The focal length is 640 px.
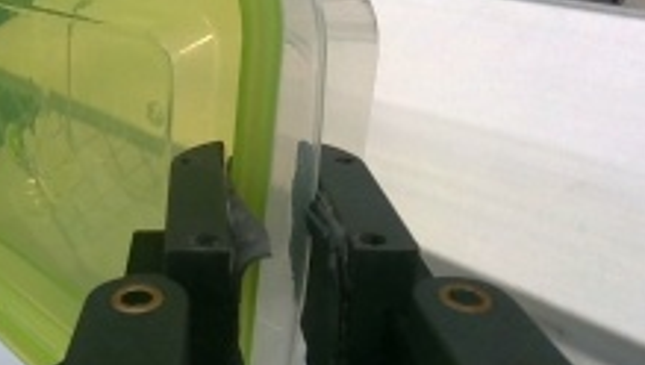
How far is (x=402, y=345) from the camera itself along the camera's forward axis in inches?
2.95

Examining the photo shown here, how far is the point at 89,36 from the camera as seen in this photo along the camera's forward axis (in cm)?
15.8

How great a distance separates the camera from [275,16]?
0.295 feet

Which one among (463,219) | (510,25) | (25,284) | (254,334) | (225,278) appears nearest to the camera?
(225,278)

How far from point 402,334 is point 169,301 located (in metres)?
0.026

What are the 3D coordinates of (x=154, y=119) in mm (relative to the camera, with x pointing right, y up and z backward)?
(-43, 16, -158)

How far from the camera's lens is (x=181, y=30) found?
0.484 ft

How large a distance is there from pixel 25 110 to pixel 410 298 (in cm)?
14.0

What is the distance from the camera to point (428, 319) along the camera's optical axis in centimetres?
6.7

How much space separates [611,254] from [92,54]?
15.4 cm

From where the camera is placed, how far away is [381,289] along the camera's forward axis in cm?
7.5

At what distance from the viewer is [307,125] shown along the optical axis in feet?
0.313

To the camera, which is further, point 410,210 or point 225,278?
point 410,210

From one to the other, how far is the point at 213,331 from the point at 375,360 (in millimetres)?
19

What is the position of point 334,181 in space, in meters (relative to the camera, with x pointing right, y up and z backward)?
(0.001, 0.000, -0.095)

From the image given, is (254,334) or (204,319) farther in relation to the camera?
(254,334)

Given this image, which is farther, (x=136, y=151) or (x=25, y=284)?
(x=25, y=284)

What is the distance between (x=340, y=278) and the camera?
7.7 cm

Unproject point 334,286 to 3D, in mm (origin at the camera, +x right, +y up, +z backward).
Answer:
(1, -12, -79)

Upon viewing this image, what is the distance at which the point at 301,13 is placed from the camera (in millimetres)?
93

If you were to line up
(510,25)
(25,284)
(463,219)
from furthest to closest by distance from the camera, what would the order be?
(510,25), (463,219), (25,284)

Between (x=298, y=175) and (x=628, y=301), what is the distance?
0.415 ft

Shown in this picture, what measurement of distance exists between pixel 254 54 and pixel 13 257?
0.134 meters
